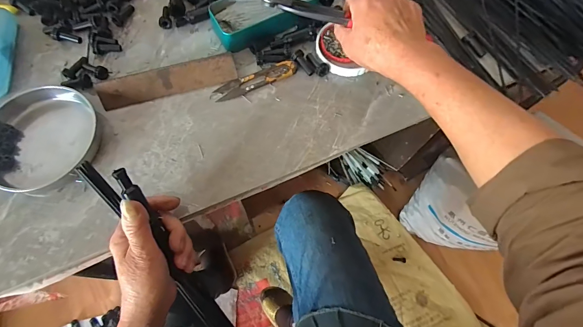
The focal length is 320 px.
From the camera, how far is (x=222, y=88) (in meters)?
0.439

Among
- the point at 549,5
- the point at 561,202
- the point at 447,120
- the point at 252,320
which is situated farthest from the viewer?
the point at 252,320

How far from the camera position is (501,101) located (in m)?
0.277

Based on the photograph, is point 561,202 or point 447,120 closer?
point 561,202

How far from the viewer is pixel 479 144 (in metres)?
0.280

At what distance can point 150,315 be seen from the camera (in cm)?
30.9

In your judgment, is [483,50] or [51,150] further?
[483,50]

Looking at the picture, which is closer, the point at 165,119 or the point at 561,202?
the point at 561,202

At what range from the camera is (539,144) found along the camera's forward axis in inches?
9.89

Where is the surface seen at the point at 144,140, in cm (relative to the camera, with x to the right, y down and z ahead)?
(-19.1, -3.0, 40.7)

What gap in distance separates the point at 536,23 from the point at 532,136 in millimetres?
301

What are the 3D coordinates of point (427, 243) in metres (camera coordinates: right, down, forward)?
(0.472, 0.281, 1.157)

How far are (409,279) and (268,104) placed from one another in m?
0.951

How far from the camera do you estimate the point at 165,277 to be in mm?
321

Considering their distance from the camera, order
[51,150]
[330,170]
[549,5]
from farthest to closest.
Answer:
[330,170], [549,5], [51,150]

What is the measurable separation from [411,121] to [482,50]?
0.160 m

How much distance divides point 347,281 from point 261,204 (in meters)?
0.679

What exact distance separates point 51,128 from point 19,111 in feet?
0.148

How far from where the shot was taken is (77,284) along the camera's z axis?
3.471 ft

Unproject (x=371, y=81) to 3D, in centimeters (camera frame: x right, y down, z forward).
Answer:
(10.8, -11.2, 44.8)

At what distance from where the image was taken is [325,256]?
0.523 m

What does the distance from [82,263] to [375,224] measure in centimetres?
96.5

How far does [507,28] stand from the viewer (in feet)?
1.509
